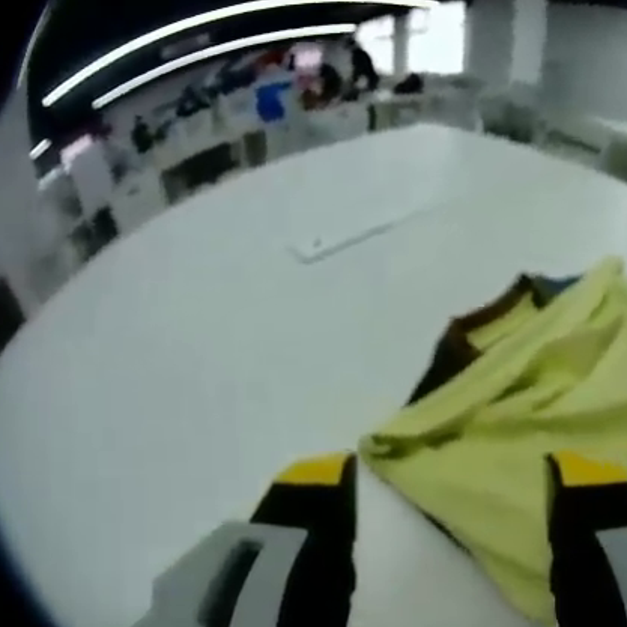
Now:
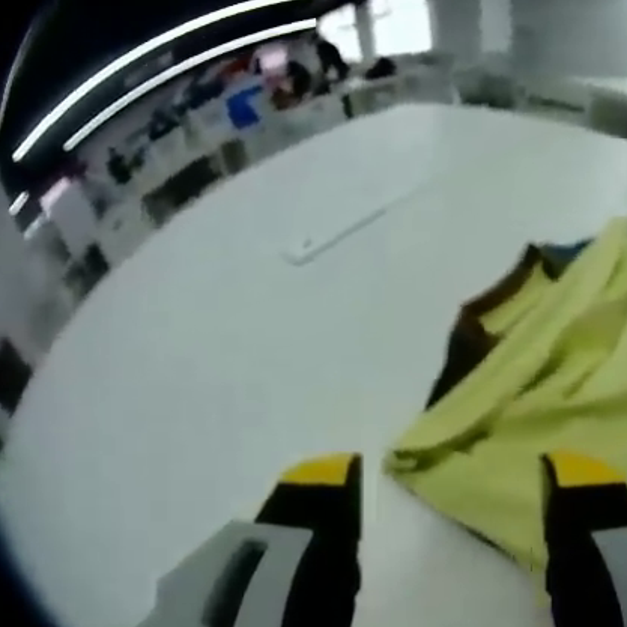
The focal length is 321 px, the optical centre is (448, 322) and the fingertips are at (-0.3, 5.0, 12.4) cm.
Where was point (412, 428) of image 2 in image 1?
[391, 420]
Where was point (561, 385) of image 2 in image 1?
[532, 400]
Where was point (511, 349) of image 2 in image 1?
[492, 362]
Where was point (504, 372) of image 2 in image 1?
[482, 381]
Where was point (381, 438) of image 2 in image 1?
[361, 427]
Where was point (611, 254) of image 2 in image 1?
[597, 290]
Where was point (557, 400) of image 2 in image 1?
[526, 413]
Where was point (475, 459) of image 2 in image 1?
[444, 456]
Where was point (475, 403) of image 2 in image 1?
[451, 406]
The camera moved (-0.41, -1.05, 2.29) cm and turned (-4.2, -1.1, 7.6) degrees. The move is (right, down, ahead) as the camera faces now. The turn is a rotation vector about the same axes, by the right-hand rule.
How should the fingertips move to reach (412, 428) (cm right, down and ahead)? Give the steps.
Match in image 1: (391, 420)
Lens distortion: small
With the camera's turn undone = (391, 420) rotated by (4.2, 1.1, -7.6) degrees = (410, 401)
Parallax in y = 401 - 428 = -27 px
Pixels from centre = 401 - 322 = 79 px
Depth = (focal length * move down - pixels from centre * move ahead) / parallax = (321 * (-1.05) - 79 * 2.29) / (-27) = (-337.05 - 180.91) / (-27) = -517.96 / (-27) = 19.2 cm
Right of the camera ≈ -2.3 cm
Down from the camera ≈ 6.7 cm
From the fingertips = (right, down, depth) - fingertips = (-2.3, 6.7, 19.2) - (-0.3, 5.0, 12.4) = (-2.0, 1.7, 6.8) cm
Would closing now pinch that exact spot? no
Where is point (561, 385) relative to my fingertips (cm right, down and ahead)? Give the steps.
Match in image 1: (532, 400)
Lens distortion: small
With the camera's turn undone = (532, 400) rotated by (4.2, 1.1, -7.6) degrees = (545, 364)
Parallax in y = 364 - 385 = -21 px
Pixels from centre = 364 - 322 = 42 px
Depth = (focal length * move down - pixels from centre * move ahead) / parallax = (321 * (-1.05) - 42 * 2.29) / (-21) = (-337.05 - 96.18) / (-21) = -433.23 / (-21) = 20.6 cm
Right of the camera ≈ 7.7 cm
Down from the camera ≈ 4.3 cm
From the fingertips = (right, down, depth) - fingertips = (7.7, 4.3, 20.6) - (-0.3, 5.0, 12.4) = (8.0, -0.7, 8.2) cm
Would closing now pinch that exact spot? no
